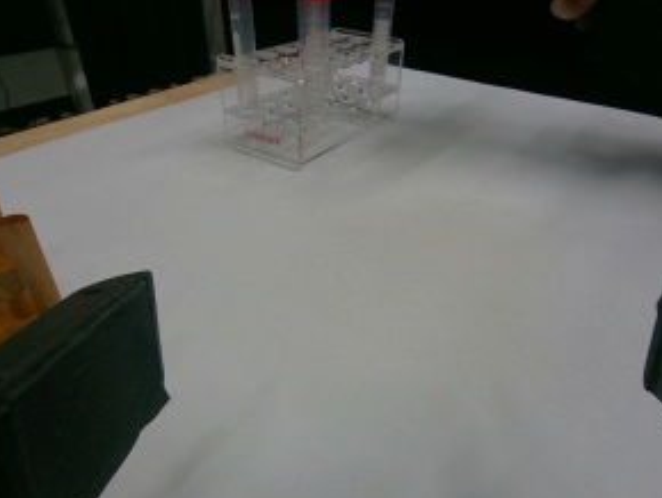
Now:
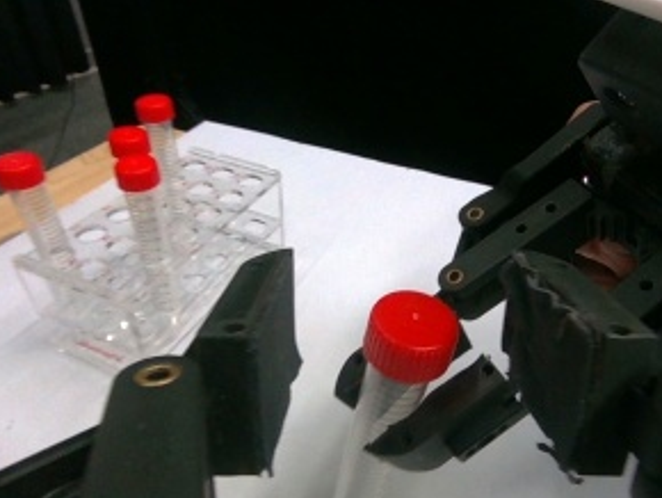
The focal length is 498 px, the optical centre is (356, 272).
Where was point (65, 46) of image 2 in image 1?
[190, 46]
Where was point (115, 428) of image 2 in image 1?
on the gripper
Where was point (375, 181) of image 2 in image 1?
[474, 88]
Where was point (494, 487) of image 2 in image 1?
[563, 234]
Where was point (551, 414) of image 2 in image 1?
on the gripper
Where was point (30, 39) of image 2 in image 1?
[166, 41]
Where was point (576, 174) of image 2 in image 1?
out of view
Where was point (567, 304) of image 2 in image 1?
on the gripper
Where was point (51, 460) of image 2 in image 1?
on the gripper
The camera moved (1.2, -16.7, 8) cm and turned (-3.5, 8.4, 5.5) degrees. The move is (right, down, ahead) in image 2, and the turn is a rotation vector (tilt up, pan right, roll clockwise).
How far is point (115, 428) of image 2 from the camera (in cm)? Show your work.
Same point in image 1: it moves with the camera, so can't triangulate
Estimated depth ≈ 6.1 cm
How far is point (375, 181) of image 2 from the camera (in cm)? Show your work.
Same point in image 1: (474, 88)
Lens distortion: small
With the camera's turn undone = (474, 88) rotated by (3.5, -8.4, -5.5) degrees = (382, 50)
Parallax in y = 50 − 181 = -131 px
Pixels from centre = 50 − 272 = -222 px
Depth = (focal length × move down − pixels from centre × move ahead) ÷ parallax = (498 × (-16.7) − (-222) × 8) ÷ (-131) = (-8316.6 − (-1776)) ÷ (-131) = -6540.6 ÷ (-131) = 49.9 cm
